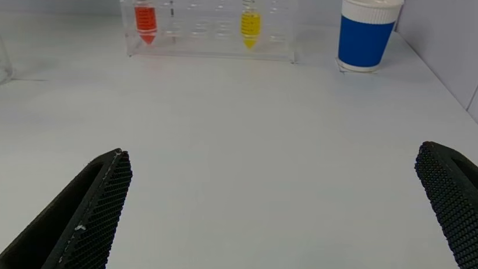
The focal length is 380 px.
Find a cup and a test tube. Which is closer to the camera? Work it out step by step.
Cup: at (372, 6), depth ≈ 45.4 cm
Test tube: at (144, 6), depth ≈ 51.4 cm
Compare the depths: 45.4 < 51.4
Closer: cup
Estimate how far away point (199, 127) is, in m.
0.39
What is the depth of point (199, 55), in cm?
54.0
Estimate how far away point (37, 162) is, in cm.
33.9
